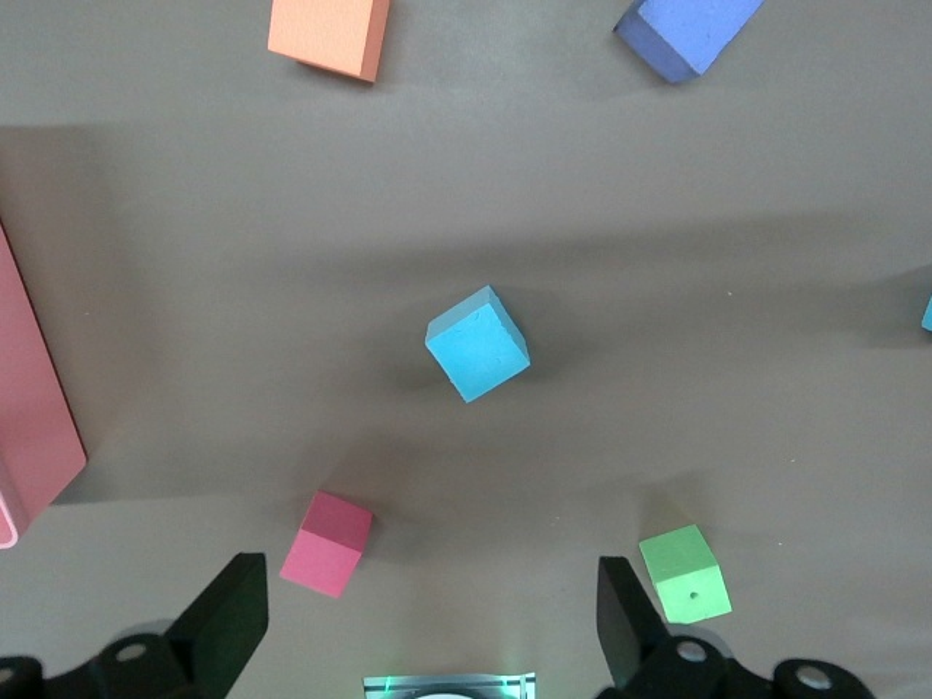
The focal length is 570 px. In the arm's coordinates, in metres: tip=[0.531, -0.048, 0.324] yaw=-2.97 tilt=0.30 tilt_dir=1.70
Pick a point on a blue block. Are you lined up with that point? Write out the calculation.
Blue block: pixel (474, 341)
Going straight down, the gripper lands at: (461, 279)
Offset right in the image ≈ 0.011 m
Offset up in the image ≈ -0.032 m
Image right, in the arm's axes = (cos(yaw), sin(yaw)) = (cos(-2.97), sin(-2.97)) = (-0.985, -0.171)
Image up, in the arm's axes = (-sin(yaw), cos(yaw)) = (0.171, -0.985)
Move = offset right × image right + offset up × image up = 0.011 × (-0.985, -0.171) + (-0.032) × (0.171, -0.985) = (-0.016, 0.030) m
Target = tip + move = (0.531, -0.048) + (-0.016, 0.030) = (0.515, -0.018) m
Distance to move = √((-0.016)² + 0.030²) = 0.034 m
Lined up (within 0.02 m)? 0.034 ≥ 0.02, so no
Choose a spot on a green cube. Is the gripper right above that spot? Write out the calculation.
Green cube: pixel (685, 568)
Going straight down, the gripper lands at: (461, 279)
Offset right in the image ≈ 0.199 m
Offset up in the image ≈ -0.261 m
Image right, in the arm's axes = (cos(yaw), sin(yaw)) = (cos(-2.97), sin(-2.97)) = (-0.985, -0.171)
Image up, in the arm's axes = (-sin(yaw), cos(yaw)) = (0.171, -0.985)
Move = offset right × image right + offset up × image up = 0.199 × (-0.985, -0.171) + (-0.261) × (0.171, -0.985) = (-0.241, 0.223) m
Target = tip + move = (0.531, -0.048) + (-0.241, 0.223) = (0.290, 0.175) m
Distance to move = √((-0.241)² + 0.223²) = 0.328 m
Lined up (within 0.02 m)? 0.328 ≥ 0.02, so no
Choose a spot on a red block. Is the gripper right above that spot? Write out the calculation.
Red block: pixel (325, 554)
Going straight down, the gripper lands at: (461, 279)
Offset right in the image ≈ -0.126 m
Offset up in the image ≈ -0.231 m
Image right, in the arm's axes = (cos(yaw), sin(yaw)) = (cos(-2.97), sin(-2.97)) = (-0.985, -0.171)
Image up, in the arm's axes = (-sin(yaw), cos(yaw)) = (0.171, -0.985)
Move = offset right × image right + offset up × image up = -0.126 × (-0.985, -0.171) + (-0.231) × (0.171, -0.985) = (0.085, 0.249) m
Target = tip + move = (0.531, -0.048) + (0.085, 0.249) = (0.616, 0.201) m
Distance to move = √(0.085² + 0.249²) = 0.263 m
Lined up (within 0.02 m)? 0.263 ≥ 0.02, so no
